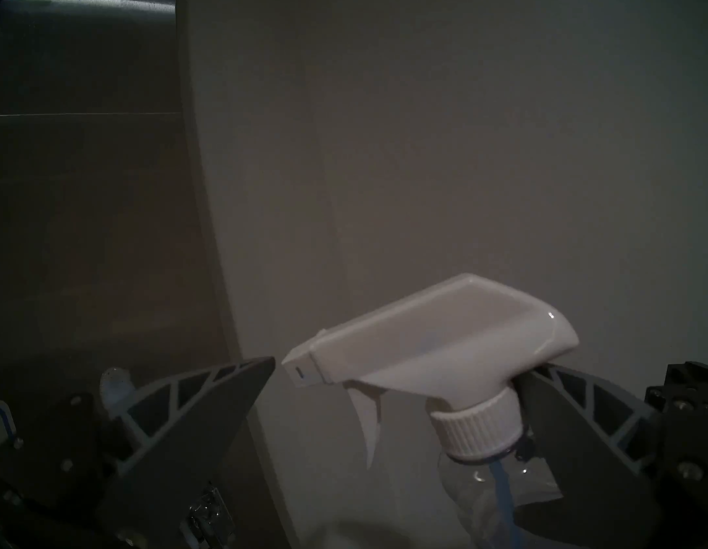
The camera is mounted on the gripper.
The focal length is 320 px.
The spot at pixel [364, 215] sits 0.46 metres from the camera.
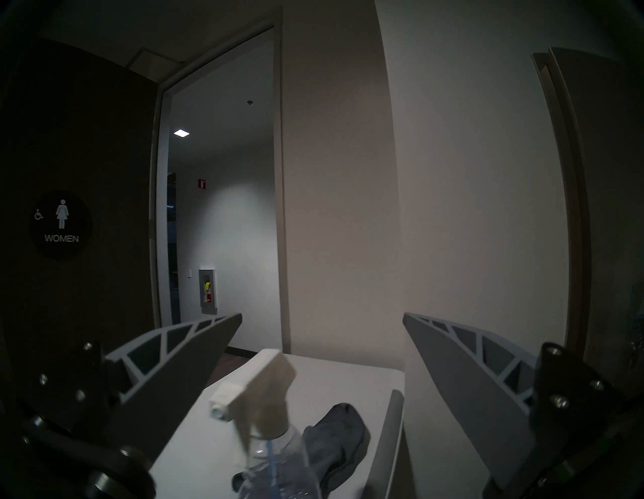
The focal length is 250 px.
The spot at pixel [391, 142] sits 0.71 metres from the camera.
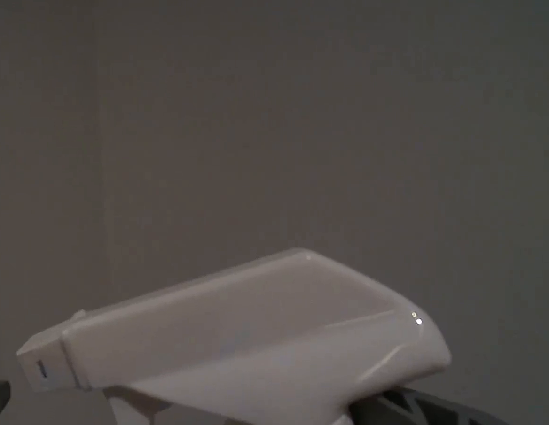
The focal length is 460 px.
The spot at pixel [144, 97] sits 0.44 metres from the camera.
